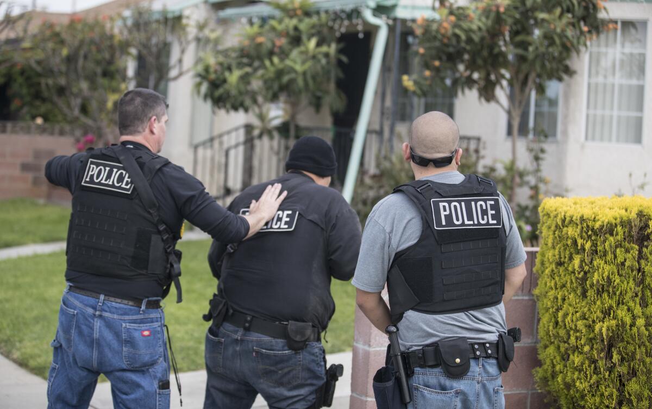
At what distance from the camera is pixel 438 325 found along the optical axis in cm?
308

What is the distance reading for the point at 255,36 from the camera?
10680 mm

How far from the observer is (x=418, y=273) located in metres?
3.08

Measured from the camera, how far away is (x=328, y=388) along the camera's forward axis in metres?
3.85

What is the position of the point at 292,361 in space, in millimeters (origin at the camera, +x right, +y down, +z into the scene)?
(-159, 747, 3766)

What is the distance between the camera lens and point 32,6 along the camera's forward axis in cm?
1198

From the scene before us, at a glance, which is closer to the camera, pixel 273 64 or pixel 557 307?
pixel 557 307

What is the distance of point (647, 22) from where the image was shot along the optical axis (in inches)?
369

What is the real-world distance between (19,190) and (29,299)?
9.05m

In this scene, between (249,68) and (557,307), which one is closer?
(557,307)

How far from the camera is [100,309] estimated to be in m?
3.60

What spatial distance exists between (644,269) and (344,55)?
30.6ft

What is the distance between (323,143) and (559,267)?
55.8 inches

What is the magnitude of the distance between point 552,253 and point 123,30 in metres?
10.4

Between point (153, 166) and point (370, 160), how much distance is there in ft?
27.0

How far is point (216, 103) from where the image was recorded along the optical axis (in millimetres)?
10969

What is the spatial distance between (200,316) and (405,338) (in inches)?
184

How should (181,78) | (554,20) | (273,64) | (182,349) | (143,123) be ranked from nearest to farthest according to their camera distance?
(143,123) → (182,349) → (554,20) → (273,64) → (181,78)

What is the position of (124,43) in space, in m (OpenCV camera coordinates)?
(-3.22, -2.57, 12.66)

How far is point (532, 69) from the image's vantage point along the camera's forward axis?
30.1 feet

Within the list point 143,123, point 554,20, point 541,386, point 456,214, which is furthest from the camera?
point 554,20

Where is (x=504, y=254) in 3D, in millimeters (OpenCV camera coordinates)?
(734, 207, 3260)
